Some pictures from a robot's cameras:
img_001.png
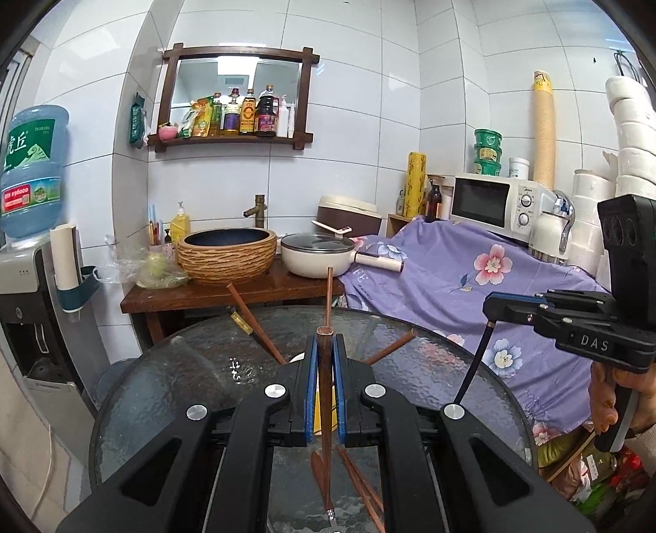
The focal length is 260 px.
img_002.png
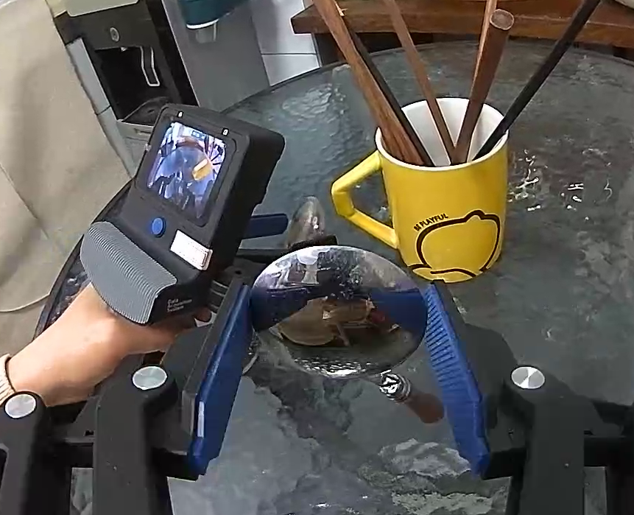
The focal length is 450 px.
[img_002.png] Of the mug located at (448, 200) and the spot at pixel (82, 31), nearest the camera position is the mug located at (448, 200).
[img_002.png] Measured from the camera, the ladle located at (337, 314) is 4.9 inches away.
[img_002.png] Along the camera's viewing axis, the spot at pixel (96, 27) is 33.6 inches out.
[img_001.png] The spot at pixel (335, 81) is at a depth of 43.5 inches.
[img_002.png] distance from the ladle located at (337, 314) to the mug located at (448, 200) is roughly 6.5 inches
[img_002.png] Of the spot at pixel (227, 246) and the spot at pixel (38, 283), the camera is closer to the spot at pixel (227, 246).
